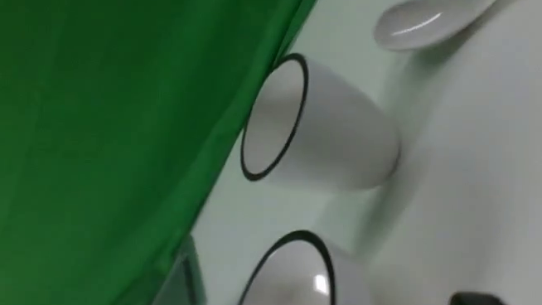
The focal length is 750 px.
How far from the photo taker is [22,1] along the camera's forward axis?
1.973 ft

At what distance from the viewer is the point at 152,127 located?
0.671 m

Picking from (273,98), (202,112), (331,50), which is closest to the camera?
(273,98)

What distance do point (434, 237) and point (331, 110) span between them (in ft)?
0.281

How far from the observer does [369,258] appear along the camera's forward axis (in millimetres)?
441

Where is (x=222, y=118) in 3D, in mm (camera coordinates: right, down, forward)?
(-44, -30, 679)

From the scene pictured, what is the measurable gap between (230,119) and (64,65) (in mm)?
151

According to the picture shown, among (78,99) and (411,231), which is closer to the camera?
(411,231)

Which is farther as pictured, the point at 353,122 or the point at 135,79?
the point at 135,79

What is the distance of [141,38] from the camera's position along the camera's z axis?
633 millimetres

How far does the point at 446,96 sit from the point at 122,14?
309mm

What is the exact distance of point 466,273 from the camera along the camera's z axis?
358 millimetres

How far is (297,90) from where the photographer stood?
0.440m

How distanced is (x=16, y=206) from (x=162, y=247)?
0.456 feet

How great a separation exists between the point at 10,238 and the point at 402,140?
41.3cm

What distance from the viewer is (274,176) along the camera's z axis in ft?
1.343

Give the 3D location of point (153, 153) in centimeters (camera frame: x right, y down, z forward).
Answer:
(-10.6, 0.1, 68.3)

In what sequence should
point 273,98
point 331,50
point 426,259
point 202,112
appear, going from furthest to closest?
point 202,112
point 331,50
point 273,98
point 426,259

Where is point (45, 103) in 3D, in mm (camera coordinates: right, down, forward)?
(-192, -42, 642)

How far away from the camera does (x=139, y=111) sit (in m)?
0.662

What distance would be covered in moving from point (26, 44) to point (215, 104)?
0.166m

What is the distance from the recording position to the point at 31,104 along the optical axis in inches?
25.24
